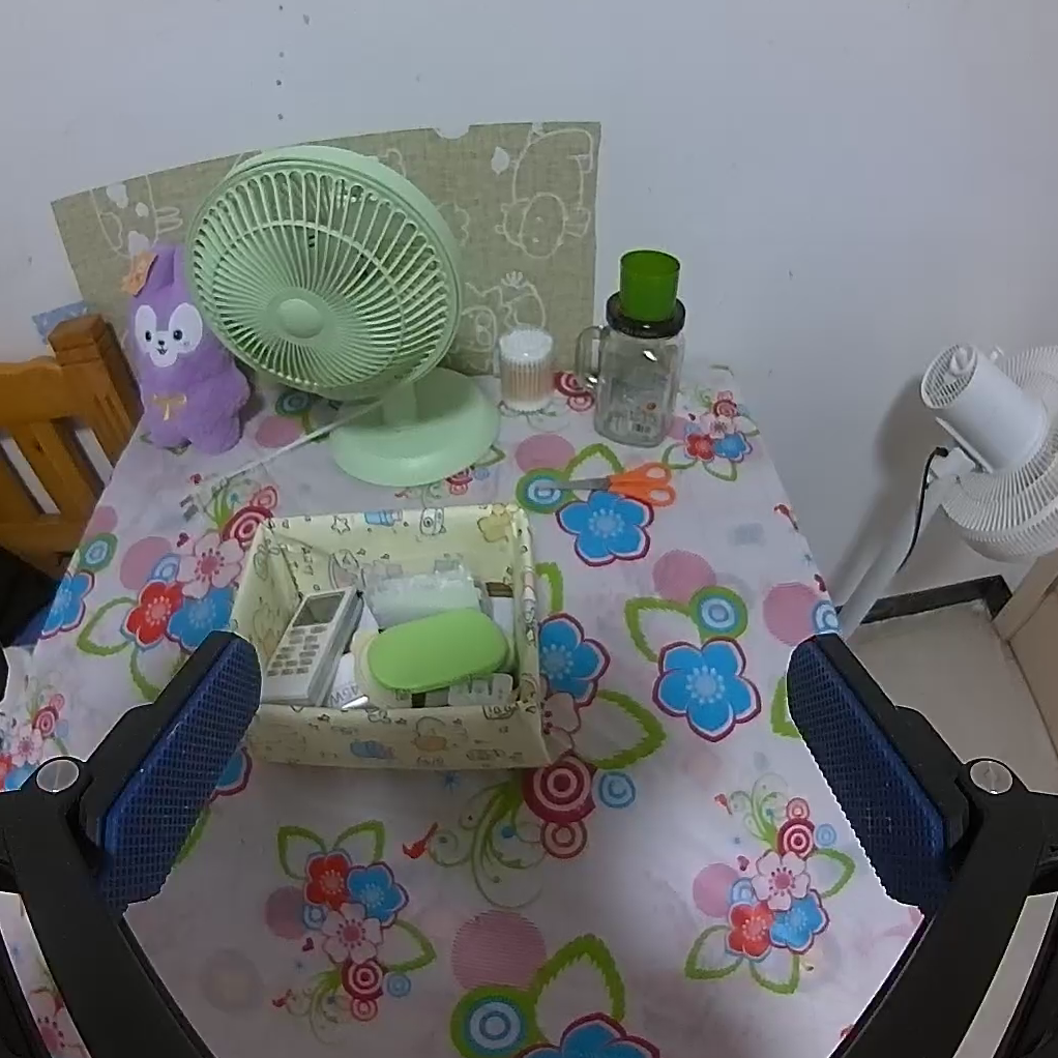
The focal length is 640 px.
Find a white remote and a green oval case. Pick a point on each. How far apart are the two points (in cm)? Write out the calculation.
White remote: at (312, 643), depth ≈ 40.8 cm
Green oval case: at (435, 653), depth ≈ 40.0 cm
Offset in the image plane ≈ 8.7 cm
Depth offset = 40.8 - 40.0 = 0.8 cm
Total distance = √(offset in the image plane² + depth offset²) = √(8.7² + 0.8²) = 8.7 cm
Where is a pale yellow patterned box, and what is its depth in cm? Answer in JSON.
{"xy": [383, 731], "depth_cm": 33.3}
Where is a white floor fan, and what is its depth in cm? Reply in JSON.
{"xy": [1012, 452], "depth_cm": 58.8}
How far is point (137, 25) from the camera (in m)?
0.417
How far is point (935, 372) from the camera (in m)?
0.642
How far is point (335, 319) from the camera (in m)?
0.422
